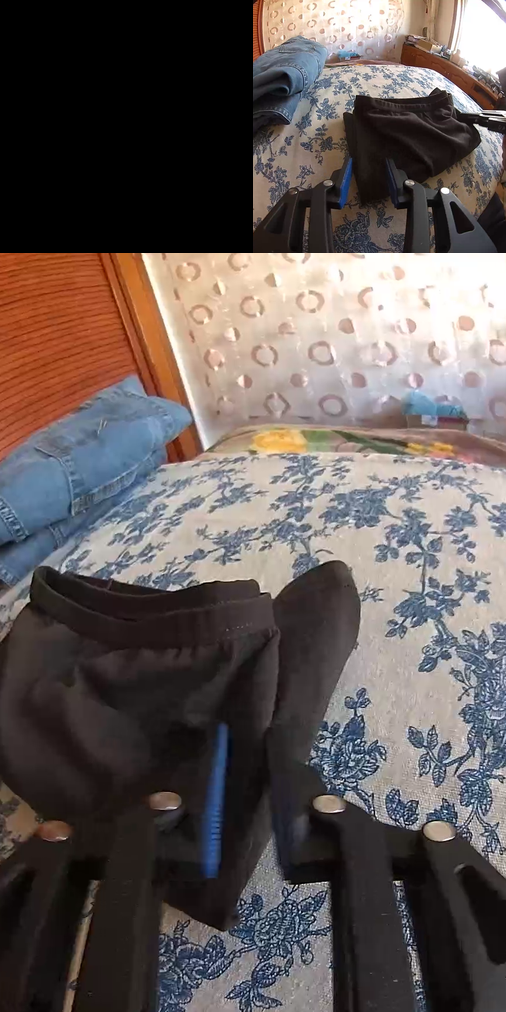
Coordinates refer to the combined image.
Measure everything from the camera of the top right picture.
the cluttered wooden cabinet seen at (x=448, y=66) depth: 121.0 cm.
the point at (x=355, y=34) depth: 148.8 cm.
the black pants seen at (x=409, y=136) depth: 13.4 cm.
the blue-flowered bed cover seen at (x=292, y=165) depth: 11.0 cm.
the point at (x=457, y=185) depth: 12.3 cm.
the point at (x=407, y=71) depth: 38.7 cm.
